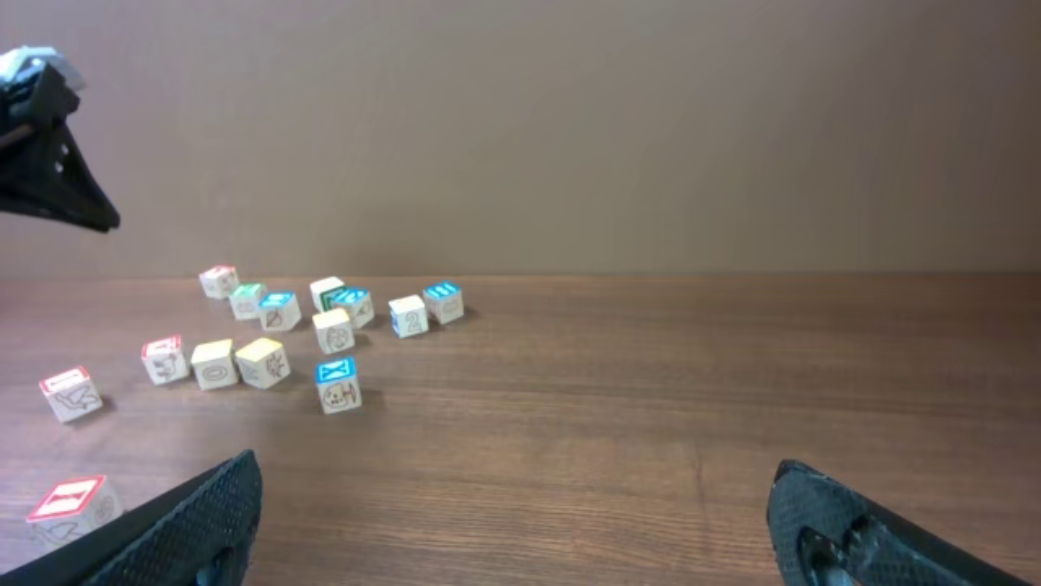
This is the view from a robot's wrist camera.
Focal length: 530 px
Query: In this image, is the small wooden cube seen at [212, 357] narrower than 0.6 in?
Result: No
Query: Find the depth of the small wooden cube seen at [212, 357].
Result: 44.9 cm
